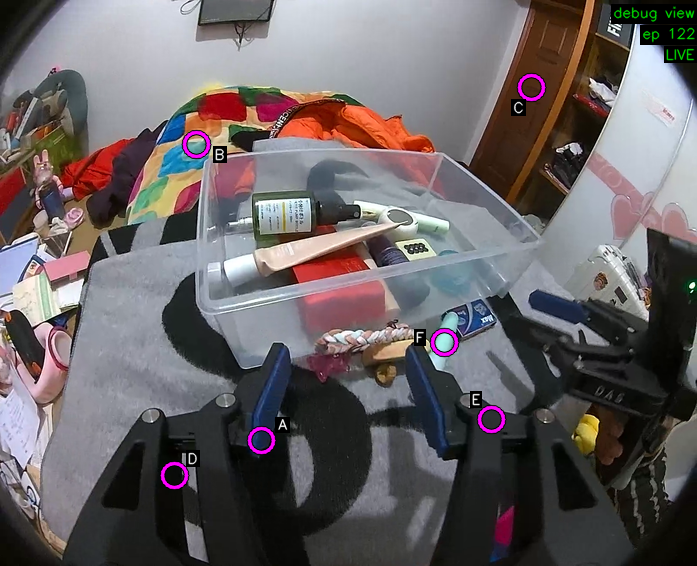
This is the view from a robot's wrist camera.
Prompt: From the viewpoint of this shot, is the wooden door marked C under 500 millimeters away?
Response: no

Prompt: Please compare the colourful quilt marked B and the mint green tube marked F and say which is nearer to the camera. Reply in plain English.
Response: Going with the mint green tube.

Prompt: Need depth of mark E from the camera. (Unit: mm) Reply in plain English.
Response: The depth is 64 millimeters.

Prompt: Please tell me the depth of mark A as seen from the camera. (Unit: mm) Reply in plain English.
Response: Close to 69 millimeters.

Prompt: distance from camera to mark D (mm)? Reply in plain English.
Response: 52 millimeters from the camera.

